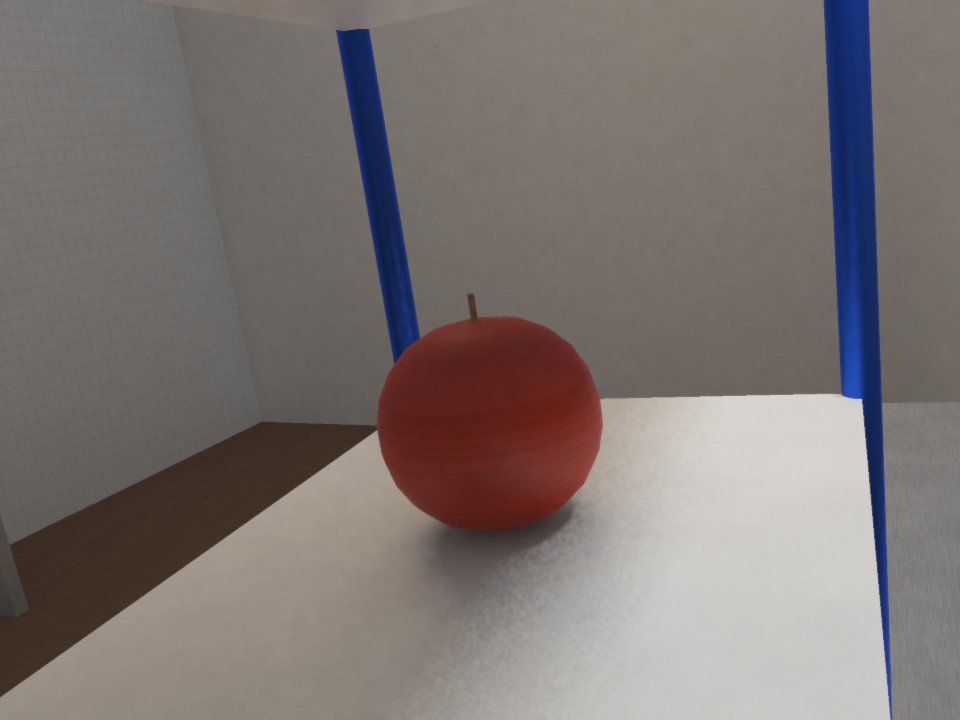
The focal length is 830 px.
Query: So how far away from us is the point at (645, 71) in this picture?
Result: 306.4 cm
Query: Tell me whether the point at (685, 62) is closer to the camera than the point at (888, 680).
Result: no
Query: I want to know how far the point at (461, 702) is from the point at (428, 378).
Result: 10.7 cm
